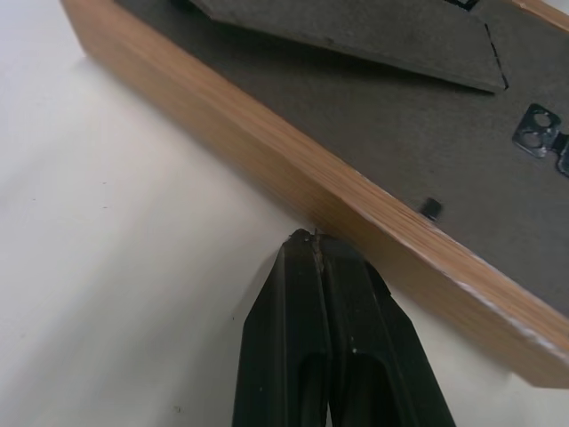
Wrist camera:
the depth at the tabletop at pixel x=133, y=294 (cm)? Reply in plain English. Along the camera's viewing axis, the tabletop at pixel x=133, y=294 is 9.4 cm out.
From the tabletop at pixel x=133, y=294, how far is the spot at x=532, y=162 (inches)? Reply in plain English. distance from the tabletop at pixel x=133, y=294 to the spot at x=532, y=162 is roughly 4.5 in
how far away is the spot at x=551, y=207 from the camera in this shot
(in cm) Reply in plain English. The spot at x=551, y=207 appears at a camera distance of 9.1 cm.
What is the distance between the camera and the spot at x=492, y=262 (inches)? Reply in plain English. The spot at x=492, y=262 has a depth from the camera of 3.2 in.
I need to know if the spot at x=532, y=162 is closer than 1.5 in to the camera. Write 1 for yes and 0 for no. 0
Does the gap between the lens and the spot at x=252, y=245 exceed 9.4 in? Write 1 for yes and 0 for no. 0
